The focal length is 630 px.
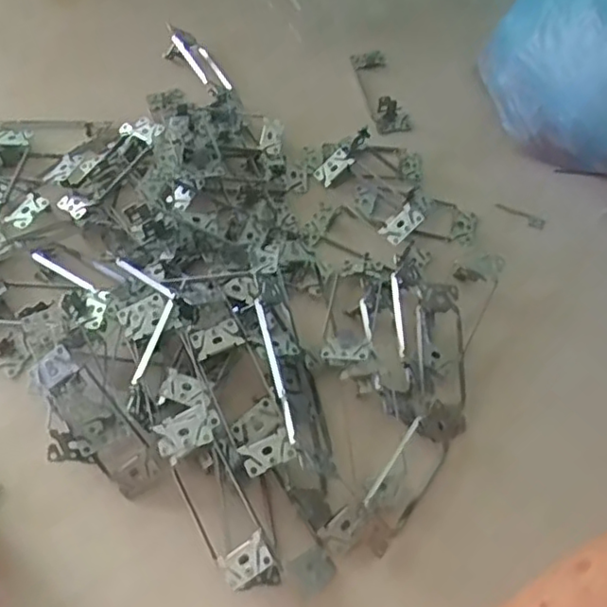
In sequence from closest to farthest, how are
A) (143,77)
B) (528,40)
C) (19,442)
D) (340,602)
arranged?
1. (340,602)
2. (19,442)
3. (528,40)
4. (143,77)

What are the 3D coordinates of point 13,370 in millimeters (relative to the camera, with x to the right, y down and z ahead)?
(-208, 48, 450)

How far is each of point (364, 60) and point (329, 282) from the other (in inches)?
10.07

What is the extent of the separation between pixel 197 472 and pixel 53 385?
0.110 m

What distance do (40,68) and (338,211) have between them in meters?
0.327

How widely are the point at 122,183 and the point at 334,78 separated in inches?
9.23

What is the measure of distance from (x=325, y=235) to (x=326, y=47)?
22.7 centimetres

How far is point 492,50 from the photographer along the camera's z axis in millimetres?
592

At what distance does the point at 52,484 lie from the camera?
1.362ft

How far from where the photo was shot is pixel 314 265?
49.1 cm

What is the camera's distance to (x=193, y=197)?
506mm

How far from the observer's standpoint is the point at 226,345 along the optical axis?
0.430 metres

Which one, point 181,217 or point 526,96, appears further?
point 526,96

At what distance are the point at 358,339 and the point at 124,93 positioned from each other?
33.8cm

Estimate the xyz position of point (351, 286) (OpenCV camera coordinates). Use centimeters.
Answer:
(3.8, -1.3, 49.9)

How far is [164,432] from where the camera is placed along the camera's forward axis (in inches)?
15.39

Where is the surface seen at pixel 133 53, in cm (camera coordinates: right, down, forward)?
(-16.5, -24.3, 60.9)

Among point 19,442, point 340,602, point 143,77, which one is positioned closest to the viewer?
point 340,602

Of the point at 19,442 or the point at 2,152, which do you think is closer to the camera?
the point at 19,442

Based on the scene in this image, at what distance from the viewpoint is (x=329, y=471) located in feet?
1.347

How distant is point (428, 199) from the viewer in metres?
0.534

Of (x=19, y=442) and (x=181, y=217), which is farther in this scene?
(x=181, y=217)

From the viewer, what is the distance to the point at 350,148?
0.549m
